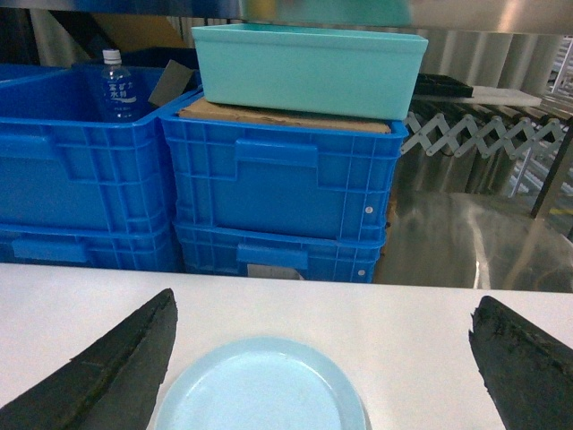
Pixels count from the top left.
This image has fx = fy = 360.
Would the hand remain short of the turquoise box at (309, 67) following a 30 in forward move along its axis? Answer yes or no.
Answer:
no
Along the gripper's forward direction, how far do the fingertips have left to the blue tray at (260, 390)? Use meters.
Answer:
0.149 m
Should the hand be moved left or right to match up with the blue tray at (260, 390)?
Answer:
left
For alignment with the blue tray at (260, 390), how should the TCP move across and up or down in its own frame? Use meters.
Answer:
left 0.042 m and down 0.254 m
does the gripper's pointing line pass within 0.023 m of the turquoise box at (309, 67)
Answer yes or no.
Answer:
yes
